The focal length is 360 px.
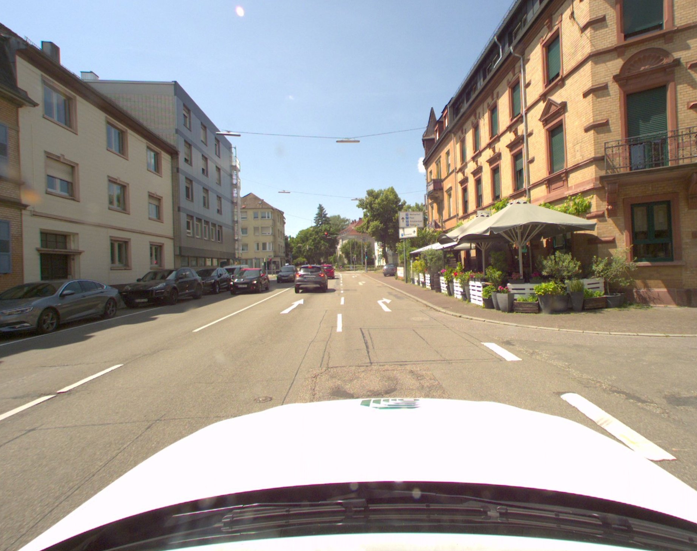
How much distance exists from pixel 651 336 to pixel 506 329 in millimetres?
2821

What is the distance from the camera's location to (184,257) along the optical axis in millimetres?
28788

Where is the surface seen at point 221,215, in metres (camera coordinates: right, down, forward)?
(-11.99, -5.74, 36.05)

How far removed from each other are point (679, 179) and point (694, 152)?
0.84m

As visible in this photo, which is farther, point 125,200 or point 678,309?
point 125,200

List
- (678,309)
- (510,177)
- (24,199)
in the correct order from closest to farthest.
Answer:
(678,309)
(24,199)
(510,177)

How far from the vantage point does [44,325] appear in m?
10.4

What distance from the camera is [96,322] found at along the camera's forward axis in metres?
12.4

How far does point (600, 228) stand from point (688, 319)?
12.4 ft

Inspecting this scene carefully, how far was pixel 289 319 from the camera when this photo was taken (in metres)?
10.6

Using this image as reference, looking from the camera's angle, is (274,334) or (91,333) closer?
(274,334)

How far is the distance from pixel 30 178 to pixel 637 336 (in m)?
20.2

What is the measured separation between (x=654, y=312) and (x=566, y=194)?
16.6 ft

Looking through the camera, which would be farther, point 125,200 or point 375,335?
point 125,200

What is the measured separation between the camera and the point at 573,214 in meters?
12.0

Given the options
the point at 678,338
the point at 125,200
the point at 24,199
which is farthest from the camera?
the point at 125,200

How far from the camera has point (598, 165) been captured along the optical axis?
35.6 ft

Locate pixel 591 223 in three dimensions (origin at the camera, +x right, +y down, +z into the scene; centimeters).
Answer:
(765, -161, 1056)

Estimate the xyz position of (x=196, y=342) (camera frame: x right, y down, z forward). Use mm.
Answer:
(-3041, 1339, 7812)

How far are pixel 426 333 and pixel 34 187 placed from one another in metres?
16.2

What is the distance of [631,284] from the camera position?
10467 millimetres

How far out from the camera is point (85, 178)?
59.0ft

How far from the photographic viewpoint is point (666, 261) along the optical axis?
9.99 m
